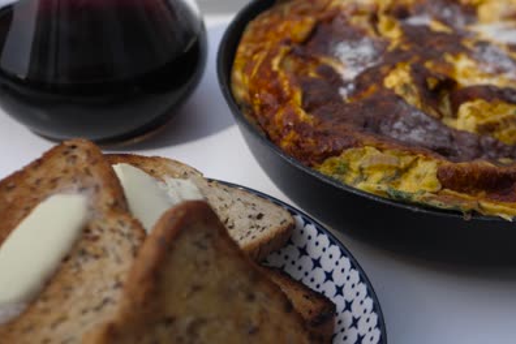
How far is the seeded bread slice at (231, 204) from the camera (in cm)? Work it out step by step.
Endpoints: (110, 153), (265, 257)
Physical size: about 10.2 cm
Size in the image = sqrt((265 - 110)^2 + (257 - 153)^2) = 187 px
Focal length: about 900 px
Distance = focal length * physical size / size in the image = 900 * 10.2 / 187 = 49.1 cm
